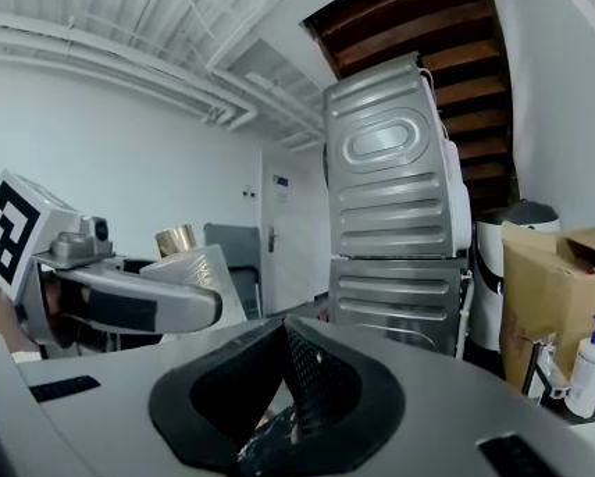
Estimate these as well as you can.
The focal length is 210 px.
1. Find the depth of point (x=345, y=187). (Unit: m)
0.844
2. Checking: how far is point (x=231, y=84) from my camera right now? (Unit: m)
1.547
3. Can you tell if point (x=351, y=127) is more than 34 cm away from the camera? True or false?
true
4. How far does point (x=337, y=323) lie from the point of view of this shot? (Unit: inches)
33.9
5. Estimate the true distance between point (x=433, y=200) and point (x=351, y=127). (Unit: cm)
45.5
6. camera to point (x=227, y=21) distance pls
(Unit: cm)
104.4
